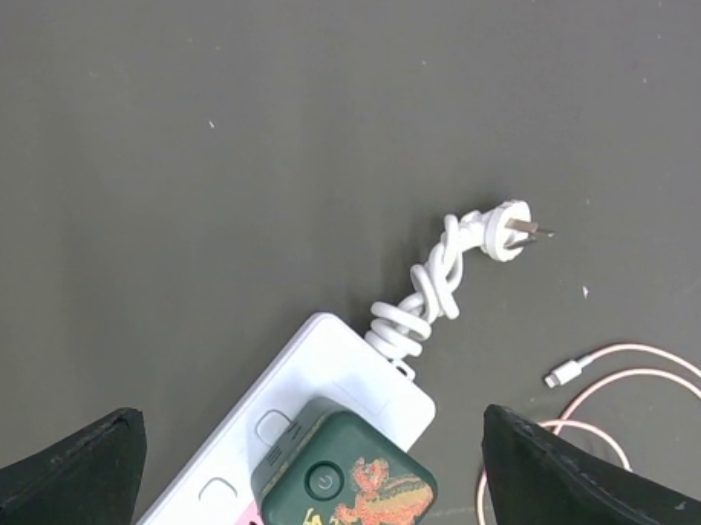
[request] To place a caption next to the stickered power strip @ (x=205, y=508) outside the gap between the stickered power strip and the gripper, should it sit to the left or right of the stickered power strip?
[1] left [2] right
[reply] [1] left
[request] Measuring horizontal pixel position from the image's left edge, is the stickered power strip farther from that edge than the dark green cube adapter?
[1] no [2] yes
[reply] [1] no
